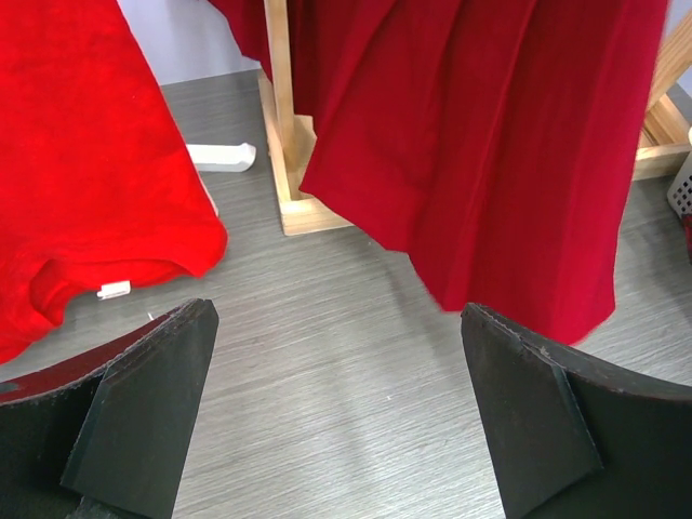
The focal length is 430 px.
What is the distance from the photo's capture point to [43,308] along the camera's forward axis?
39.8cm

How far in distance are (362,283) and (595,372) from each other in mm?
417

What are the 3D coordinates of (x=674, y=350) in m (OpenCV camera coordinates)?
(0.375, 0.102, 0.481)

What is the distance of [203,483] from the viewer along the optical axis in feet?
1.306

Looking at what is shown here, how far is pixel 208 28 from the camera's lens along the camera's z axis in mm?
583

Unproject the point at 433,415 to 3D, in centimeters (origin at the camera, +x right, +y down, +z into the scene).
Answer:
(8.9, 15.8, 43.6)

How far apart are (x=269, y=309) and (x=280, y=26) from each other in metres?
0.285

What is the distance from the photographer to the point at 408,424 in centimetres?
43.1

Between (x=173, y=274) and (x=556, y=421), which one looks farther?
(x=173, y=274)

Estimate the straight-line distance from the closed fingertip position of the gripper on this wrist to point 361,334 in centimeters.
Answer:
32.9

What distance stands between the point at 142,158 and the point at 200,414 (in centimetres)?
25.4

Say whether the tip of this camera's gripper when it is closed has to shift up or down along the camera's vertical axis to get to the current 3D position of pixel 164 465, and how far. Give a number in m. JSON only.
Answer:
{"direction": "down", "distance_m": 0.034}

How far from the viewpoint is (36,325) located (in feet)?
1.275

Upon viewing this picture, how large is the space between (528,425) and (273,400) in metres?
0.372

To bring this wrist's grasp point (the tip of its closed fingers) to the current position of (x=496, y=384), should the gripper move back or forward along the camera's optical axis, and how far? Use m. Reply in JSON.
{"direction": "back", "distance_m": 0.032}

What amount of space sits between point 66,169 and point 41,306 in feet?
0.546

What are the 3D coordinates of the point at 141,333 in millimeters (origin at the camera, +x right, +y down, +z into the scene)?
(-54, 19, 110)

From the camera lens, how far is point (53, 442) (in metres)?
0.066

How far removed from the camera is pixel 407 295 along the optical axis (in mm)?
495

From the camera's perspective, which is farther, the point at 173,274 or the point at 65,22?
the point at 173,274

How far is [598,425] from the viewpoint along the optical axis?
0.071 m

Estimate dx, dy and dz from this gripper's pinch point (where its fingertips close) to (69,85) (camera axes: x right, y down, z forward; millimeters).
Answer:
(-172, -129, 116)

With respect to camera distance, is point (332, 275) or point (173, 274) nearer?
point (173, 274)

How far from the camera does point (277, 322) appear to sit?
474mm

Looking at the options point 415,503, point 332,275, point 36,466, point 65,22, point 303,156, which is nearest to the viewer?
point 36,466

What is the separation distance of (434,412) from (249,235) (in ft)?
0.967

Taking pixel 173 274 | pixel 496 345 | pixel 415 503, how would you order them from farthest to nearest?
pixel 173 274 > pixel 415 503 > pixel 496 345
